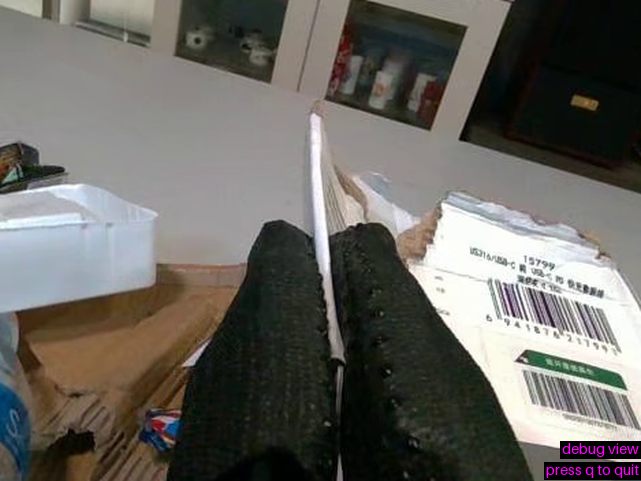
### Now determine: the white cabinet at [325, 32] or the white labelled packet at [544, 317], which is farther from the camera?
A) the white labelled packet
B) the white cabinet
B) the white cabinet

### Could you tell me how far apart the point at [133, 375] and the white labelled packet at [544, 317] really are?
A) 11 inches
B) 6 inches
B) 6 inches

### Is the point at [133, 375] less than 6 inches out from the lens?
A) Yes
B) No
B) No

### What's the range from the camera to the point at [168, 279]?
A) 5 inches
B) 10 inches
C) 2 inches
B) 10 inches

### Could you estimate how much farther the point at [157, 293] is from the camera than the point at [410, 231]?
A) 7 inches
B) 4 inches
B) 4 inches

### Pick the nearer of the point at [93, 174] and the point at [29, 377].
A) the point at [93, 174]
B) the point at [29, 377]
B) the point at [29, 377]

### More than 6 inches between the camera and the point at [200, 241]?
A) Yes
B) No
A) Yes

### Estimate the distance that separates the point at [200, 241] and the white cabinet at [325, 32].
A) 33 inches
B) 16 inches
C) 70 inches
A) 33 inches

